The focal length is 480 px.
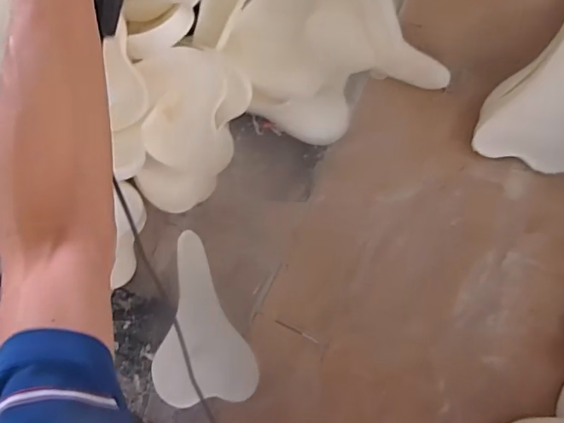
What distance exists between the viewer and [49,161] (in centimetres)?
31.4

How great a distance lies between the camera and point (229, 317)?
73.9cm

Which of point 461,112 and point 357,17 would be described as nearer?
point 357,17

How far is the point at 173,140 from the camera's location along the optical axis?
2.248 ft

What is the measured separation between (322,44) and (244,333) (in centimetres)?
45.1

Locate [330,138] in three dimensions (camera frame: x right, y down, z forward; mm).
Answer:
(79, -116, 770)

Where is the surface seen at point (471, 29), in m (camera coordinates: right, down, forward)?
(0.292, -0.279, 0.739)

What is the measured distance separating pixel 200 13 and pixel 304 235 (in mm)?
356

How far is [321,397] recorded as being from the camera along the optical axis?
28.73 inches

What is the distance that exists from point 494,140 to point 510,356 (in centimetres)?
32.6

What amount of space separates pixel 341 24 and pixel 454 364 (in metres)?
0.528

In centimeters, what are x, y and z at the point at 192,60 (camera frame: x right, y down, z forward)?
(-11.6, -19.5, 63.7)

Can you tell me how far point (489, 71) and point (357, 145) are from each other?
0.786 ft

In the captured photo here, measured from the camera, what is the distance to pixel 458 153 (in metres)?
0.763

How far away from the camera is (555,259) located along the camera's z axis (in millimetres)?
719

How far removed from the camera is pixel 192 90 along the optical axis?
2.160 feet

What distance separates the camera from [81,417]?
23.1cm

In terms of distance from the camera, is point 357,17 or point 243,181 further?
point 243,181

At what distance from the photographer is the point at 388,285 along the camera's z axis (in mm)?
731

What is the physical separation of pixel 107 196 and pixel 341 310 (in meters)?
0.485

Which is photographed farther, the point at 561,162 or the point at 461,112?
the point at 461,112
